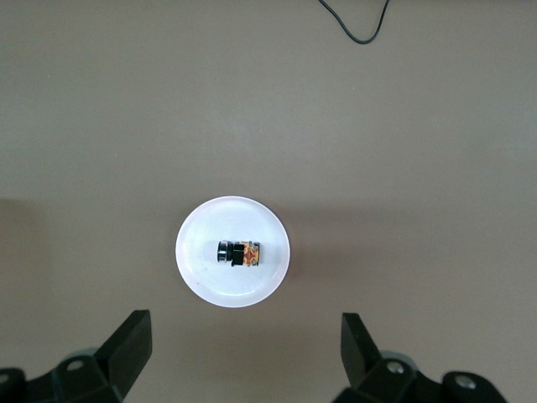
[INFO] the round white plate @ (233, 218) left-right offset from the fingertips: Left 46 mm
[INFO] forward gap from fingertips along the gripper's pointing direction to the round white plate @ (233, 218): 368 mm
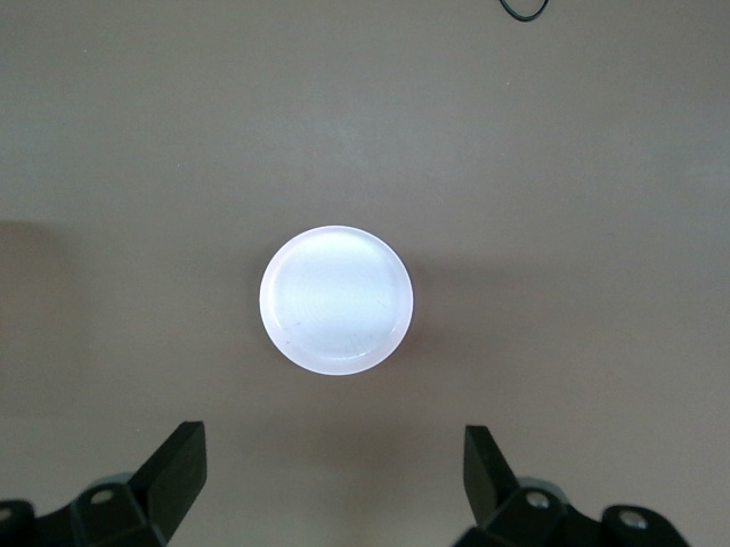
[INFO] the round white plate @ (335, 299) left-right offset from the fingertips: Left 25 mm
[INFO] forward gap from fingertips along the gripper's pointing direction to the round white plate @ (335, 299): 380 mm
